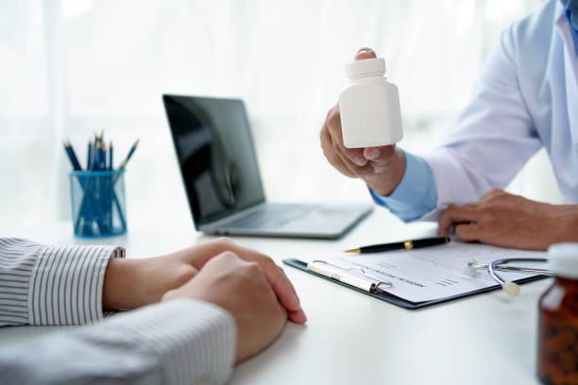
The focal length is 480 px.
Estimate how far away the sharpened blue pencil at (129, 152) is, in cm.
98.8
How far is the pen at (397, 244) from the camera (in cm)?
78.3
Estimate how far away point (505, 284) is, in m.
0.641
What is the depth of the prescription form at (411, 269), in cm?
67.3
